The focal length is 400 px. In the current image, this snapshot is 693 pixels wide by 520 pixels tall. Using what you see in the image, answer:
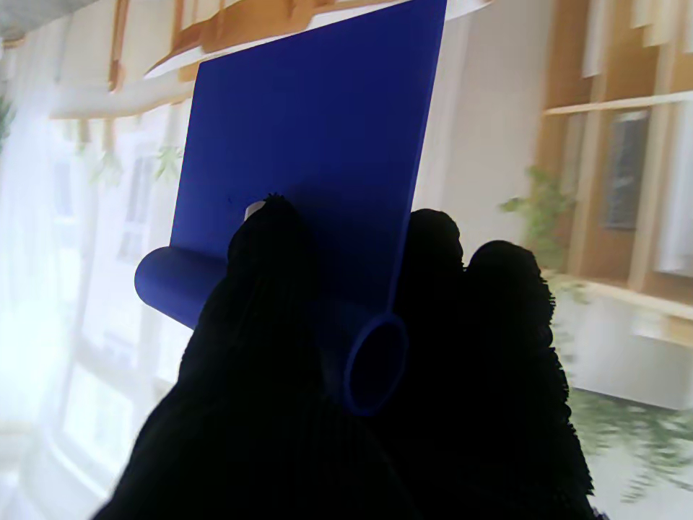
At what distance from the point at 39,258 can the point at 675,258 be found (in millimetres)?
905

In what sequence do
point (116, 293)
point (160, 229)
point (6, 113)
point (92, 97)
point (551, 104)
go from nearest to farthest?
point (551, 104), point (160, 229), point (116, 293), point (92, 97), point (6, 113)

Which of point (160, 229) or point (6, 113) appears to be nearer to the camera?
point (160, 229)

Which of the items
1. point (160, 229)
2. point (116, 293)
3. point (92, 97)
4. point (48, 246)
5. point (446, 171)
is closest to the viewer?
point (446, 171)

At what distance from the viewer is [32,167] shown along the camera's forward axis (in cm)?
72.6

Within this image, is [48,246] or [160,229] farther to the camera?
[48,246]

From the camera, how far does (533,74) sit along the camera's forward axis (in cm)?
28.1

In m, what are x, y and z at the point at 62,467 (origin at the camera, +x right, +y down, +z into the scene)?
(-0.484, 0.354, 0.671)

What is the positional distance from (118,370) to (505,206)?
1.858 feet

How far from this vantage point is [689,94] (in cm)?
23.1

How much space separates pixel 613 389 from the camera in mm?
259

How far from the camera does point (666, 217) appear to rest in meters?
0.234

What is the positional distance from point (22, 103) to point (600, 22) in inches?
36.77

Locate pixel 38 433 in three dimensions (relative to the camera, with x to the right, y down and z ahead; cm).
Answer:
(-58.1, 32.8, 74.4)

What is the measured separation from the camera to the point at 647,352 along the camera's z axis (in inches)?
9.71

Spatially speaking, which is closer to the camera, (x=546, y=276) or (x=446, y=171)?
(x=546, y=276)

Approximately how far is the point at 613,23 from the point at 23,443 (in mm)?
1098

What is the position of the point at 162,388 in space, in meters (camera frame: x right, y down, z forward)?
(-0.235, 0.165, 0.506)

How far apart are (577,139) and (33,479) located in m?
1.026

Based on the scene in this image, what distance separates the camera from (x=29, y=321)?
2.443 ft

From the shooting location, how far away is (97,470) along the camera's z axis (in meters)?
0.599

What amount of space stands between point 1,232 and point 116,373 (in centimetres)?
45.7

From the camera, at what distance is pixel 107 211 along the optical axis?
0.636 metres
